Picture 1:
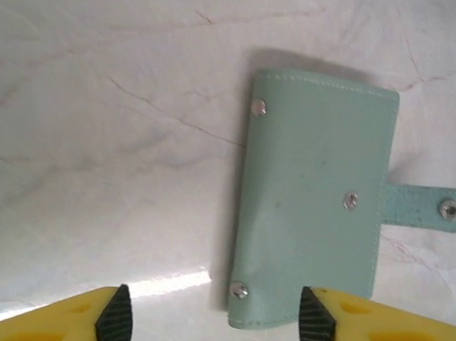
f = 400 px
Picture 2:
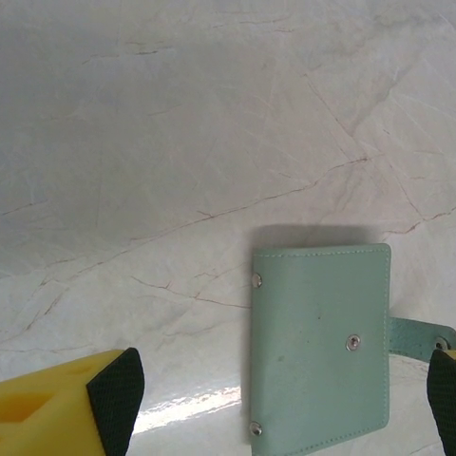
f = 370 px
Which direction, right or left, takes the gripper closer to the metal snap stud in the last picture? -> right
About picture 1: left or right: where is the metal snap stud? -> right
